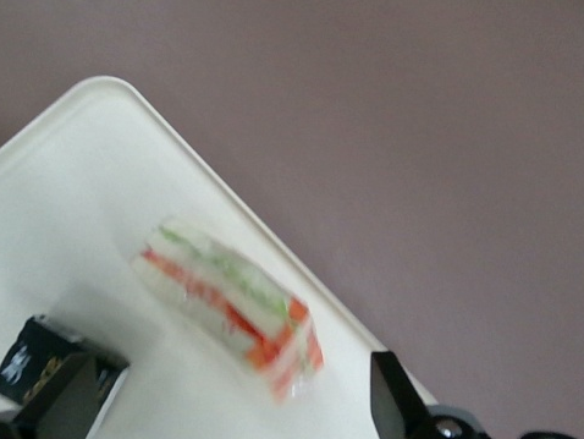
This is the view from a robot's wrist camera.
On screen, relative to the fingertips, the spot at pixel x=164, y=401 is lower.
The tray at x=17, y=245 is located 10.2 inches from the end effector's fingertips.
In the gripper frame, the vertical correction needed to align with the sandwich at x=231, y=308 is 0.8 inches down.
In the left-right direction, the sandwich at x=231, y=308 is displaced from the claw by 0.4 inches to the left.
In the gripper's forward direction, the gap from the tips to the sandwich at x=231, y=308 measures 3.9 inches.
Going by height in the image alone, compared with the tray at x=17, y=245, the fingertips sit lower.
